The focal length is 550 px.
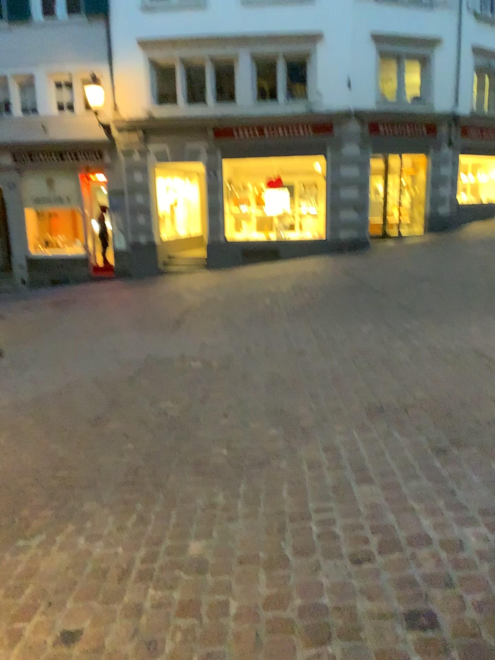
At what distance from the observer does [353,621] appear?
1.71m

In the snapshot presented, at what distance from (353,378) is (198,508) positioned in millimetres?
1882

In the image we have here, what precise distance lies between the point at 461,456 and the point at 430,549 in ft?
2.57

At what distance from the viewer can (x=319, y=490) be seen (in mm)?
2531

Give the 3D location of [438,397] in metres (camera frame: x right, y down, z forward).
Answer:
(1.22, 0.47, 3.47)

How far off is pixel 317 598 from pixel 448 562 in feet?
1.56

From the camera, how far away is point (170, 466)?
3039 mm

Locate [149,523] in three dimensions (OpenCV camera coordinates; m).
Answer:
(-0.44, 0.91, 2.48)

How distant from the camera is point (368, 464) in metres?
2.70

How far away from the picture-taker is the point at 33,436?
3.86 m

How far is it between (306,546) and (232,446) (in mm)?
1124

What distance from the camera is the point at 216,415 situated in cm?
374

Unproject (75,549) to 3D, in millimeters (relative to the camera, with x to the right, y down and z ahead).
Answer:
(-739, 975, 2352)

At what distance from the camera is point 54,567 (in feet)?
7.38

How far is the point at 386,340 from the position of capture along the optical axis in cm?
498

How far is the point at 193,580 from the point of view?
2.03m

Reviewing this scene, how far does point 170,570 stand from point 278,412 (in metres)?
1.62
